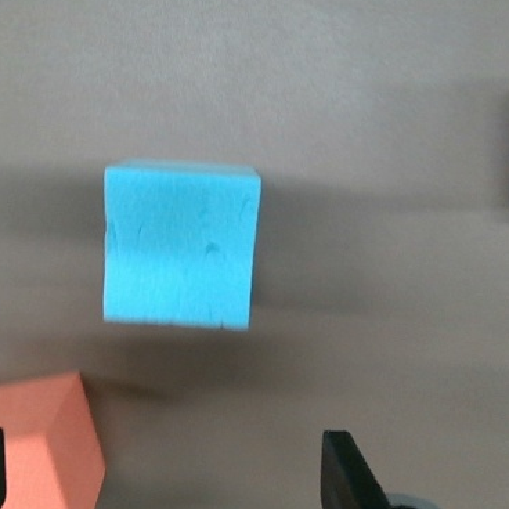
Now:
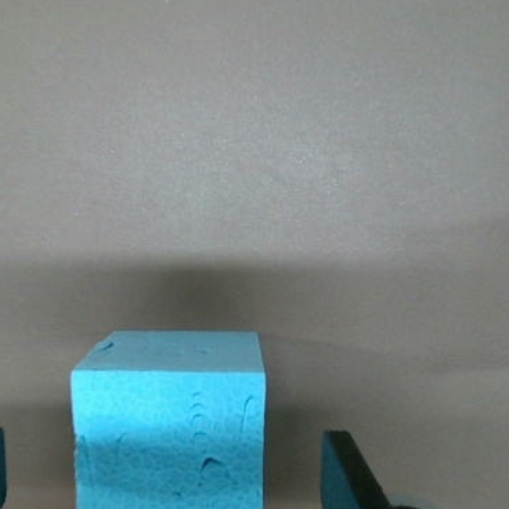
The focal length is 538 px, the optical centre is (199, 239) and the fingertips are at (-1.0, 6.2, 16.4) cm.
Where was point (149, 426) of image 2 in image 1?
[166, 215]
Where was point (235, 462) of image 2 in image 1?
[232, 248]
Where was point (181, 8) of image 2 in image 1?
out of view
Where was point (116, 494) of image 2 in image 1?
[137, 268]
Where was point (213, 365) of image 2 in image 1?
[220, 171]
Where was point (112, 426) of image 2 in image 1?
[136, 214]
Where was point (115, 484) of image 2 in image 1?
[137, 261]
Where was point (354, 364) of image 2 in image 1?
[332, 199]
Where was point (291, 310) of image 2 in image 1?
[283, 149]
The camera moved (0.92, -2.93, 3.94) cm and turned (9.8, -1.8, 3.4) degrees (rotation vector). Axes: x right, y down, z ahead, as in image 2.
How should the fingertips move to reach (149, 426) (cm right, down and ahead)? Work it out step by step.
Match in image 1: (166, 215)
Lens distortion: small
Without the rotation = (166, 215) rotated by (-9.8, 1.8, -3.4) degrees = (184, 309)
Shift in y = 309 - 426 = -117 px
Pixels from centre = 309 - 239 = 70 px
Depth = (focal length × move down - pixels from centre × move ahead) / shift = (538 × (-2.93) - 70 × 3.94) / (-117) = (-1576.34 - 275.8) / (-117) = -1852.14 / (-117) = 15.8 cm
Right of the camera = (x - centre x) × depth / focal length = (149 - 199) × 15.8 / 538 = -1.5 cm
Down from the camera = (y - centre y) × depth / focal length = (426 - 239) × 15.8 / 538 = 5.5 cm
Offset = (right, down, depth) - fingertips = (-1.5, 5.5, 15.8) - (-1.0, 6.2, 16.4) = (-0.5, -0.7, -0.6) cm
Would the fingertips close on that exact spot? yes
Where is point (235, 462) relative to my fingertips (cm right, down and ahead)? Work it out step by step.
Match in image 1: (232, 248)
Lens distortion: small
Without the rotation = (232, 248) rotated by (-9.8, 1.8, -3.4) degrees = (253, 339)
Shift in y = 339 - 462 = -123 px
Pixels from centre = 339 - 239 = 100 px
Depth = (focal length × move down - pixels from centre × move ahead) / shift = (538 × (-2.93) - 100 × 3.94) / (-123) = (-1576.34 - 394) / (-123) = -1970.34 / (-123) = 16.0 cm
Right of the camera = (x - centre x) × depth / focal length = (235 - 199) × 16.0 / 538 = 1.1 cm
Down from the camera = (y - centre y) × depth / focal length = (462 - 239) × 16.0 / 538 = 6.6 cm
Offset = (right, down, depth) - fingertips = (1.1, 6.6, 16.0) - (-1.0, 6.2, 16.4) = (2.1, 0.4, -0.4) cm
Would the fingertips close on that exact spot? maybe
